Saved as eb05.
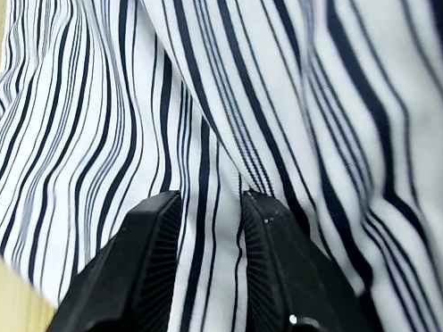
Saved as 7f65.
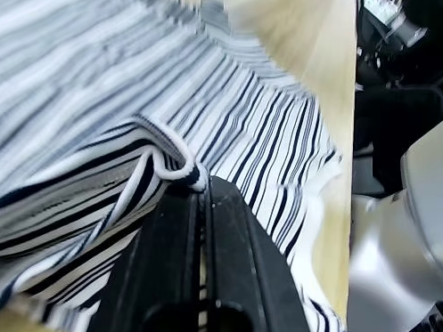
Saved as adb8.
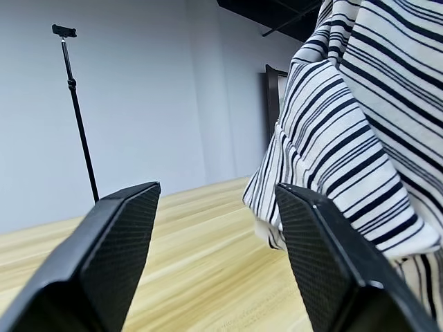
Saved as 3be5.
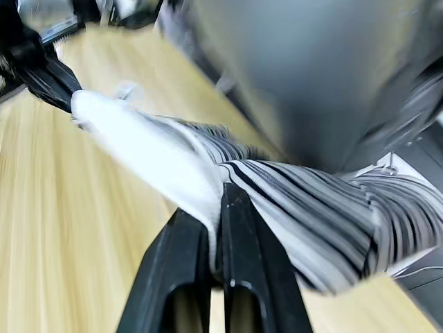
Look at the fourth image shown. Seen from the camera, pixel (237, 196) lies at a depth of 7.3 centimeters.
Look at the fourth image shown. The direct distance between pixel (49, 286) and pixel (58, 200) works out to 21.8 centimeters.
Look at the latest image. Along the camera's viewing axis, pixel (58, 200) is 57.0 centimeters out.
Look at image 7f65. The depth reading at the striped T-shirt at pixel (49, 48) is 16.3 centimeters.
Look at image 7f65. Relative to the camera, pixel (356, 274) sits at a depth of 22.4 centimeters.
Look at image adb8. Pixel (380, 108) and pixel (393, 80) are 1.5 centimeters apart.
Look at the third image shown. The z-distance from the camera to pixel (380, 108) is 11.3 centimeters.
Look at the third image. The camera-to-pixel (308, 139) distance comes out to 12.8 centimeters.
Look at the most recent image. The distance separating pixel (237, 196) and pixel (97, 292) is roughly 46.2 centimeters.
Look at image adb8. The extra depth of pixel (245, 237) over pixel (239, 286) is 14.1 centimeters.
